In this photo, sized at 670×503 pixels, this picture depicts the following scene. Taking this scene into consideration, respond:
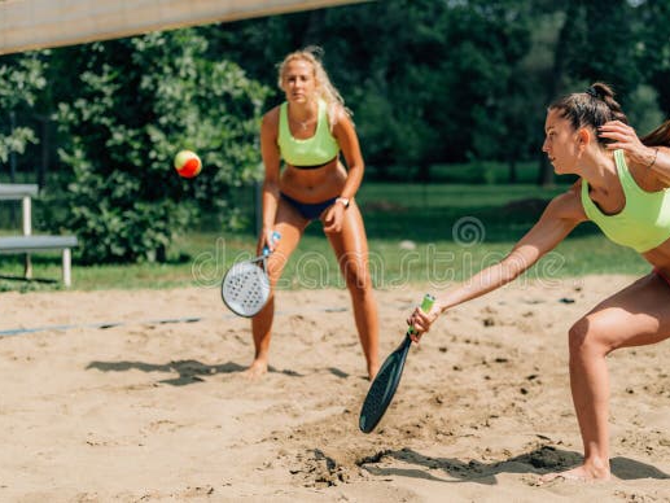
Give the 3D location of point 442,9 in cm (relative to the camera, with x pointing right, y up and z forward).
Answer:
(341, 766, 3497)

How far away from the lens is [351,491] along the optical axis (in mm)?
4099

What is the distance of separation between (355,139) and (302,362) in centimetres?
150

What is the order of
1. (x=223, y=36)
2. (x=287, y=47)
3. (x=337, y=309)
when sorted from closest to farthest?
(x=337, y=309), (x=223, y=36), (x=287, y=47)

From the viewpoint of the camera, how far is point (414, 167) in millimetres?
32957

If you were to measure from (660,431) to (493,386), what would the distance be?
4.38 feet

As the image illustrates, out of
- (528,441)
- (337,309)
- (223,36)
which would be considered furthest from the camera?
(223,36)

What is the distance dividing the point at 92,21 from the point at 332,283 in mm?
4407

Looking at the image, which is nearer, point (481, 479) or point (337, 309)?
point (481, 479)

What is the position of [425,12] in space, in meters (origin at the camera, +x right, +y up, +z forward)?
(1.94, 5.11, 23.59)

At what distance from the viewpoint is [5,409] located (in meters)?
5.81

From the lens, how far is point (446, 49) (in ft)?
124

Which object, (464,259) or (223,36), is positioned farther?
(223,36)

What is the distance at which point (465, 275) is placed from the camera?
441 inches

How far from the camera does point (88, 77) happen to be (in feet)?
42.0

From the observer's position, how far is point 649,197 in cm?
402

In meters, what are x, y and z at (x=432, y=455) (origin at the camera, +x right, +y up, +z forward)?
(0.42, -0.89, 4.81)

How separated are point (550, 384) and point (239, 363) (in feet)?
6.67

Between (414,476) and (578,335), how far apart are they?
88 cm

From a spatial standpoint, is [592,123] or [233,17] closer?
[592,123]

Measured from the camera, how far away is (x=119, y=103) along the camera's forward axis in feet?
42.5

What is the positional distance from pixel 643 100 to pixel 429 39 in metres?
7.33

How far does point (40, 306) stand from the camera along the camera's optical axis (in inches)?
356
